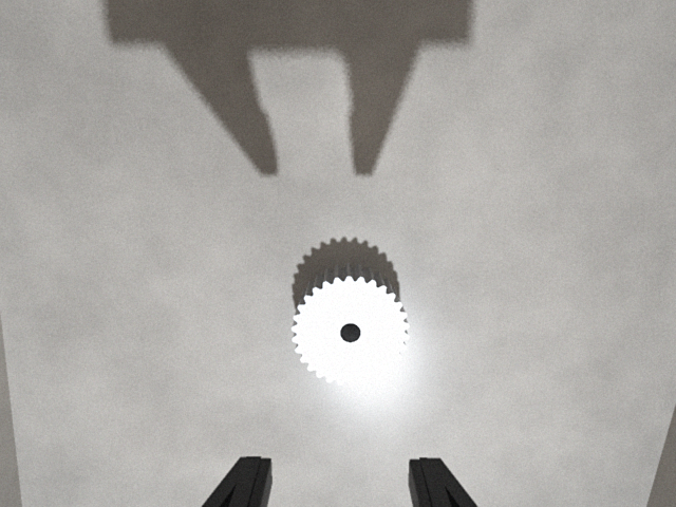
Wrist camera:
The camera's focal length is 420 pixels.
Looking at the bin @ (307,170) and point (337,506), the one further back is point (337,506).
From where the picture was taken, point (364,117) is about 163 mm away.
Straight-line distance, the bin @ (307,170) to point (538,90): 94 mm.
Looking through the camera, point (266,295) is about 179 mm away.
